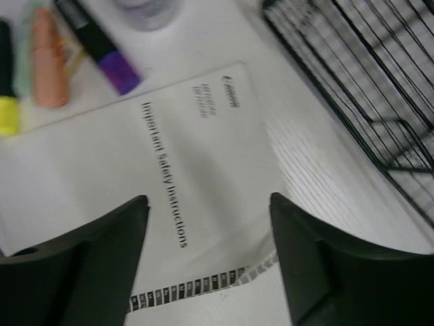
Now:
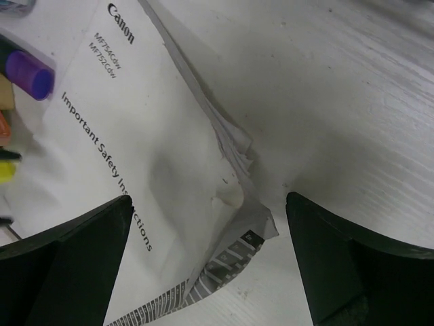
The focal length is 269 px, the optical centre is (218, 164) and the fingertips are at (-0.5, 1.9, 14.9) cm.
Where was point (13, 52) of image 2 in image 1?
[115, 52]
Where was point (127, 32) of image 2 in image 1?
[231, 99]
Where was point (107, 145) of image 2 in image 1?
[169, 157]
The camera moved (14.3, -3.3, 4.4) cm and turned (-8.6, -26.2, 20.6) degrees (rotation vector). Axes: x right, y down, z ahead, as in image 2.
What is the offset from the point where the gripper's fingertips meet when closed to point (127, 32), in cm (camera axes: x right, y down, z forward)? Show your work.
In image 1: (231, 99)
Lens distortion: small
Corrected for the turn = (231, 99) rotated by (8.6, 26.2, -20.6) degrees = (330, 19)
Disparity in x = 330 - 127 = 203 px
Pixels from centre = 330 - 218 = 112 px
Depth = (focal length * move right - pixels from centre * move ahead) / disparity = (269 * 14.3 - 112 * 4.4) / 203 = (3846.7 - 492.8) / 203 = 3353.9 / 203 = 16.5 cm
Right of the camera ≈ -5.7 cm
Down from the camera ≈ -8.2 cm
From the fingertips = (right, down, depth) - fingertips = (-5.7, -8.2, 16.5) - (-0.5, 1.9, 14.9) = (-5.2, -10.1, 1.6) cm
Between the fingers? no
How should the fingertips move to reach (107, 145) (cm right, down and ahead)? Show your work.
In image 1: (169, 157)
Lens distortion: small
Corrected for the turn = (169, 157) rotated by (8.6, 26.2, -20.6) degrees = (285, 111)
Disparity in x = 285 - 107 = 178 px
Pixels from centre = 285 - 218 = 67 px
Depth = (focal length * move right - pixels from centre * move ahead) / disparity = (269 * 14.3 - 67 * 4.4) / 178 = (3846.7 - 294.8) / 178 = 3551.9 / 178 = 20.0 cm
Right of the camera = (x - centre x) * depth / focal length = (107 - 218) * 20.0 / 269 = -8.3 cm
Down from the camera = (y - centre y) * depth / focal length = (145 - 164) * 20.0 / 269 = -1.4 cm
From the fingertips = (right, down, depth) - fingertips = (-8.3, -1.4, 20.0) - (-0.5, 1.9, 14.9) = (-7.8, -3.3, 5.1) cm
Between the fingers? no
